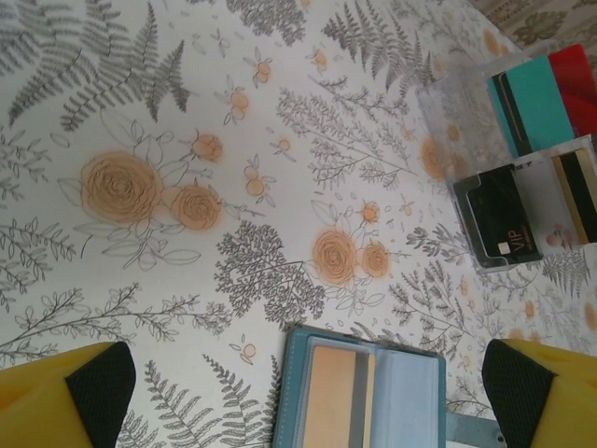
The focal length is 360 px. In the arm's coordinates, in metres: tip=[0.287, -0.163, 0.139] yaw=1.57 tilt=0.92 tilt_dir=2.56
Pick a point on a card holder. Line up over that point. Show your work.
Card holder: pixel (355, 392)
Going straight down, the gripper lands at: (170, 344)
Gap right in the picture ≈ 0.120 m
Gap up in the picture ≈ -0.035 m
Picture right, in the arm's axes = (cos(yaw), sin(yaw)) = (cos(1.57), sin(1.57)) = (0.001, 1.000)
Picture up, in the arm's axes = (-sin(yaw), cos(yaw)) = (-1.000, 0.001)
Move = gap right × picture right + gap up × picture up = 0.120 × (0.001, 1.000) + (-0.035) × (-1.000, 0.001) = (0.035, 0.120) m
Target = tip + move = (0.287, -0.163) + (0.035, 0.120) = (0.322, -0.043) m
Length of the move = √(0.035² + 0.120²) = 0.125 m
Lined up already (within 0.02 m)? 0.125 ≥ 0.02, so no
